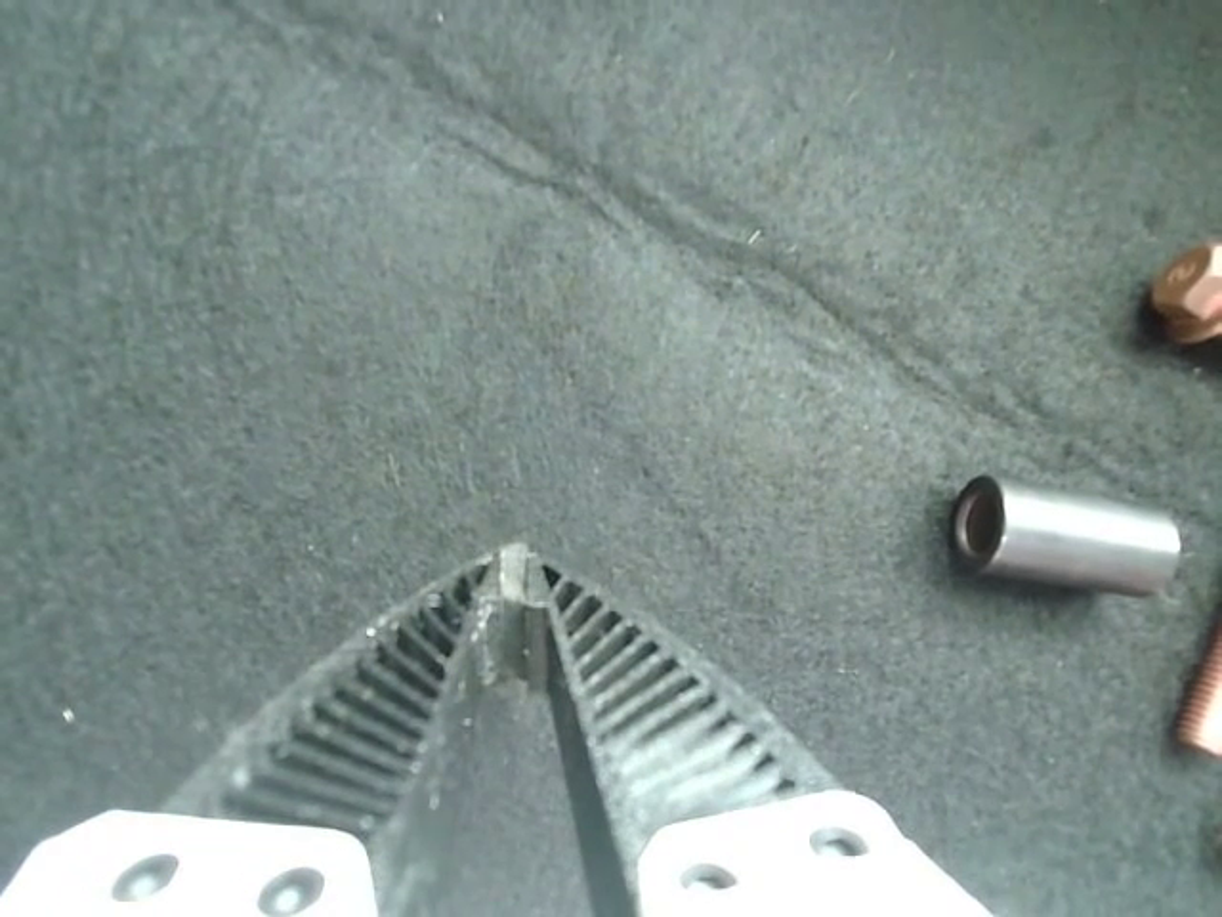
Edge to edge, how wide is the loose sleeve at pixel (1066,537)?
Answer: 1.6 cm
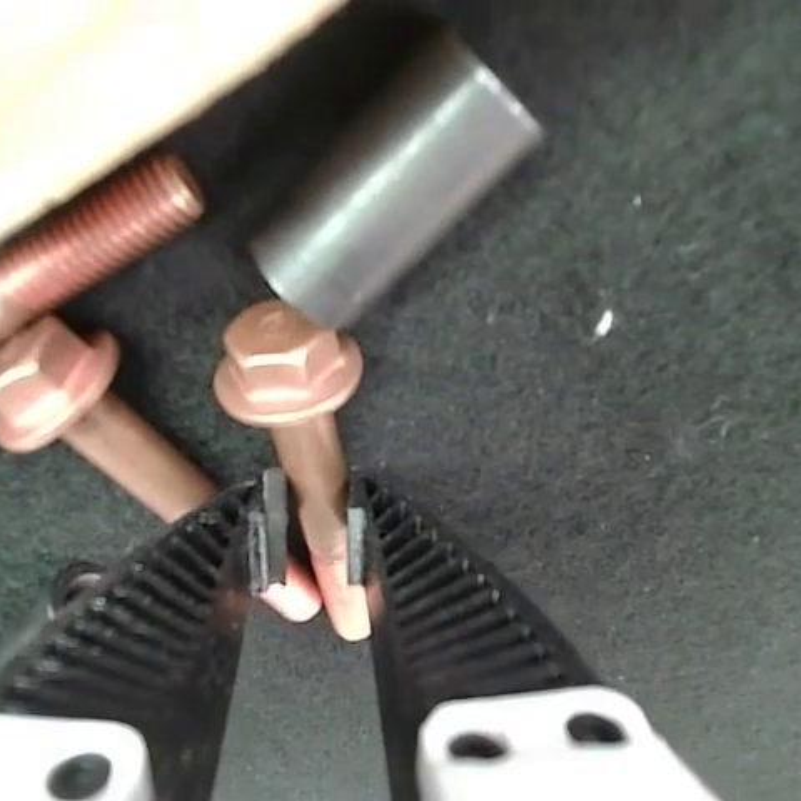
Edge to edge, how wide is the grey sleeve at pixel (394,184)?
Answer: 1.7 cm
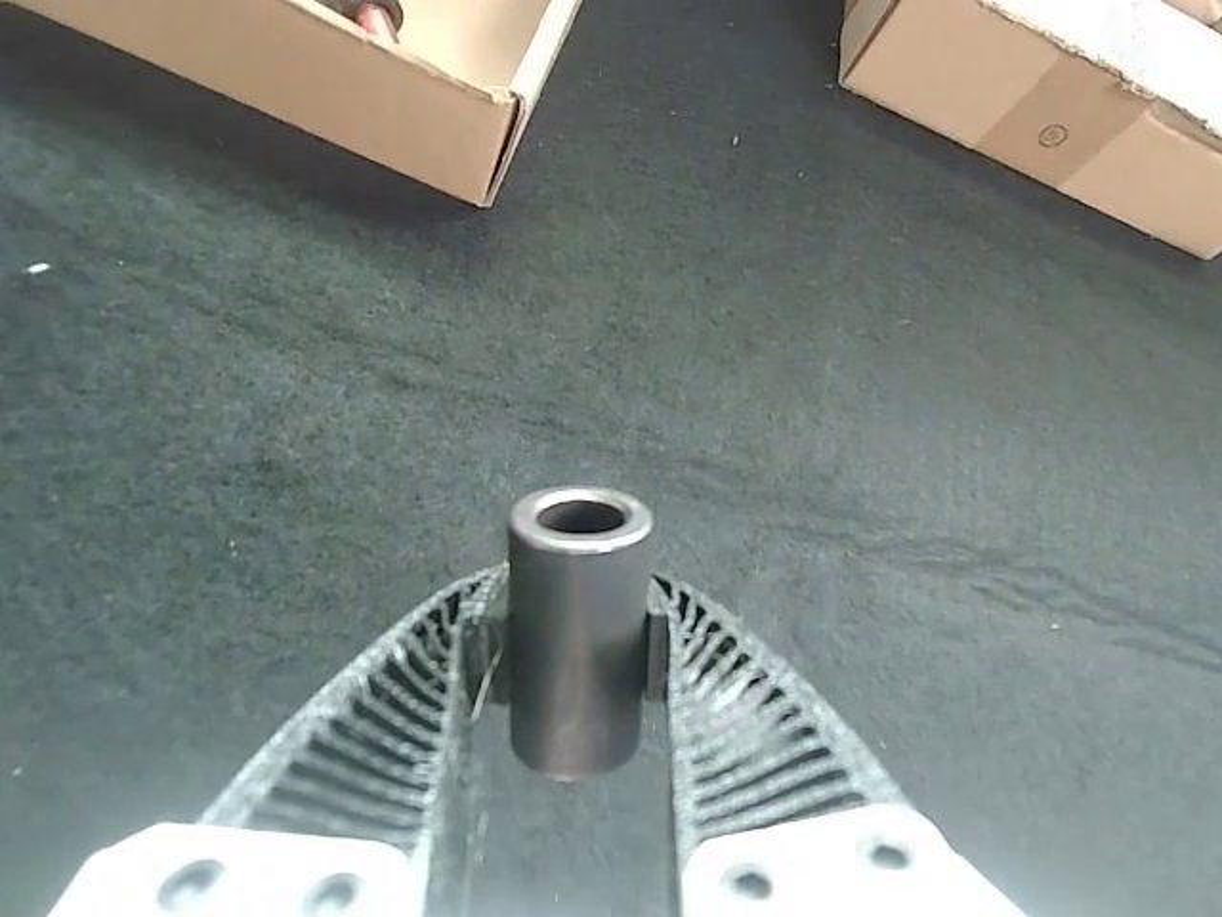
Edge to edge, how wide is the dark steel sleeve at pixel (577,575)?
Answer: 1.9 cm
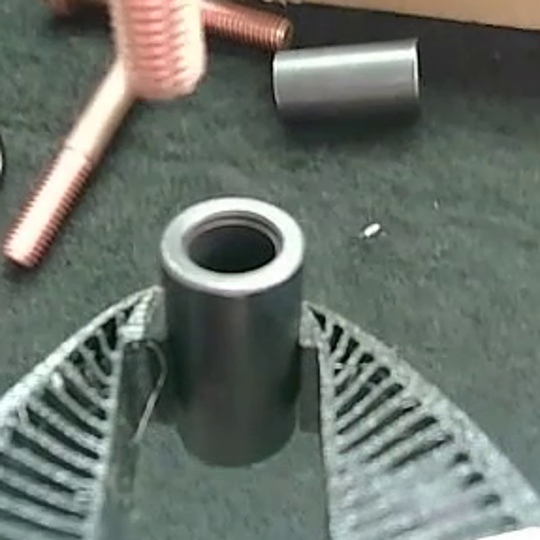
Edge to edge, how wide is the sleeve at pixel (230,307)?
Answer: 1.8 cm
